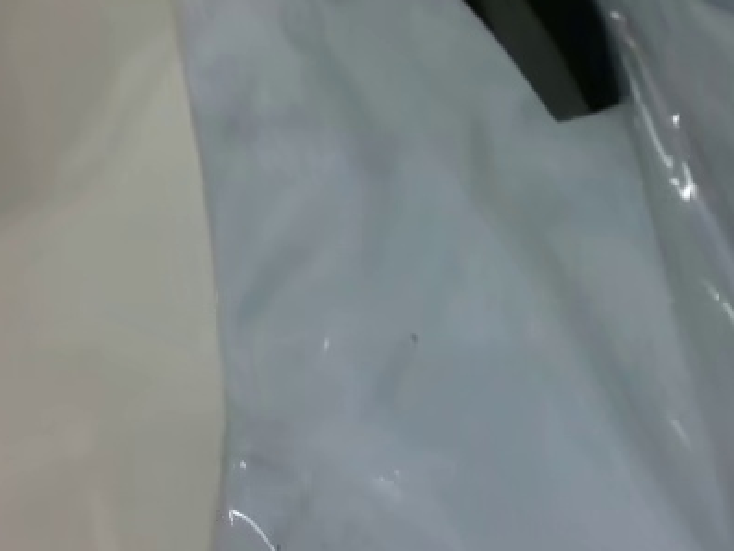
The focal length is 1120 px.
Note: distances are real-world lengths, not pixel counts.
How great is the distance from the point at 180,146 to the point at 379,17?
0.081 metres

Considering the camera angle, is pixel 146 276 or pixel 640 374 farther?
pixel 146 276

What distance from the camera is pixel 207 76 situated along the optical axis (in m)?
0.366

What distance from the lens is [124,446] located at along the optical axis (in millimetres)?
352

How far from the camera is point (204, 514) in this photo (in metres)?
0.331

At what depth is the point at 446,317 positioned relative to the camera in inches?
12.04

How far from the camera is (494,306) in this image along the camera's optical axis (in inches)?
11.78

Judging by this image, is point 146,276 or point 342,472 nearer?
point 342,472

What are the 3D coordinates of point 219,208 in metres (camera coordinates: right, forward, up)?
(-0.046, 0.352, 0.021)

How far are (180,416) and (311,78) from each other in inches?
4.32

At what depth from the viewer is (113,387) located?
0.360 meters

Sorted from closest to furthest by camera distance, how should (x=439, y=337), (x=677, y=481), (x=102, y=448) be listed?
(x=677, y=481), (x=439, y=337), (x=102, y=448)

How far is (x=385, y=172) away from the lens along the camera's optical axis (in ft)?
1.064

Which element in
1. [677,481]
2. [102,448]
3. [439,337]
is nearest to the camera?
[677,481]

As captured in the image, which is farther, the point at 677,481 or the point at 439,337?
the point at 439,337

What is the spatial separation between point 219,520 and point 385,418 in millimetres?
60

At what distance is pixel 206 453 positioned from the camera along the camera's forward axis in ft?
1.102

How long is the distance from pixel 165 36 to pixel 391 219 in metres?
0.118

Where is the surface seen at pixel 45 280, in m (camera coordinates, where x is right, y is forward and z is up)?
(-0.107, 0.386, -0.002)

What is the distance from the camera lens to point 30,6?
1.388ft

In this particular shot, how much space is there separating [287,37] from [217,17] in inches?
1.23

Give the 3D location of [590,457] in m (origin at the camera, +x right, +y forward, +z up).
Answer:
(0.056, 0.277, -0.045)

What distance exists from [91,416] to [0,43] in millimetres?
153
